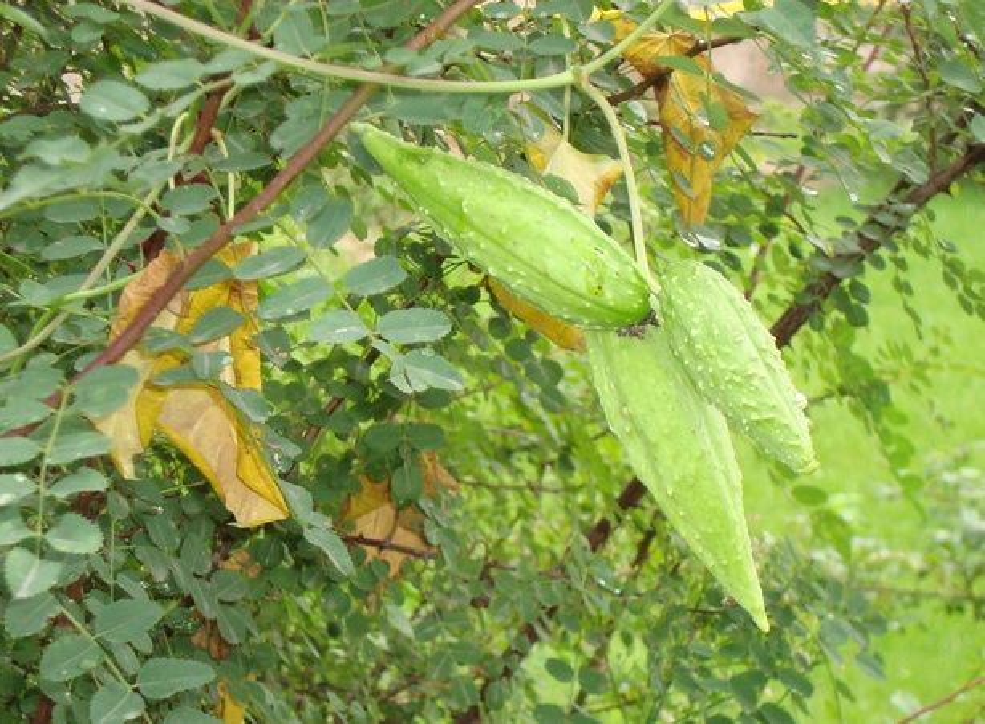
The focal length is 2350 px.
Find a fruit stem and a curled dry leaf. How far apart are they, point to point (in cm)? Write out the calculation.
Fruit stem: pixel (628, 175), depth ≈ 62.7 cm
Curled dry leaf: pixel (199, 402), depth ≈ 71.2 cm
Offset across the image ≈ 13.9 cm
Depth offset = 71.2 − 62.7 = 8.5 cm
Total distance = √(offset across the image² + depth offset²) = √(13.9² + 8.5²) = 16.3 cm
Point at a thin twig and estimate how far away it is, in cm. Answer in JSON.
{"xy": [389, 546], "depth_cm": 98.3}
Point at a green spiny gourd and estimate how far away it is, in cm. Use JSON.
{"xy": [679, 453], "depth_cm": 61.2}
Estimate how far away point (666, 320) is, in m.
0.613
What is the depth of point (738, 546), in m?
0.612
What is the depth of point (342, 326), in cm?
62.1
